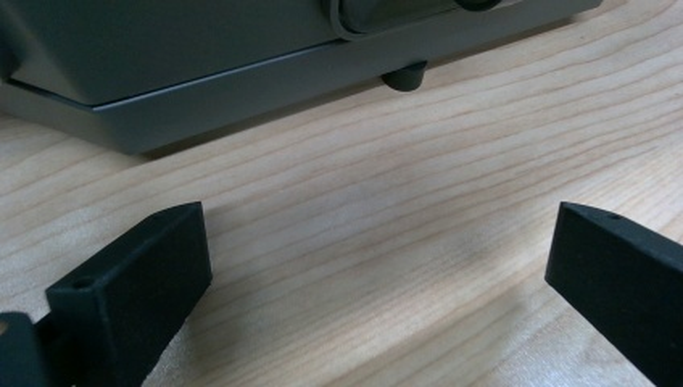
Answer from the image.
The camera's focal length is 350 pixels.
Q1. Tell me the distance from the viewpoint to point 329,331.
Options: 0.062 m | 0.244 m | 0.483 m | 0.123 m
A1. 0.123 m

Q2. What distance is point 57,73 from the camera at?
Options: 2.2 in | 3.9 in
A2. 3.9 in

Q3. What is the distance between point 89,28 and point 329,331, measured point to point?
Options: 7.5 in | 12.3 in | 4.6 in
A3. 4.6 in

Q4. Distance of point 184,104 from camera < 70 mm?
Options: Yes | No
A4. No

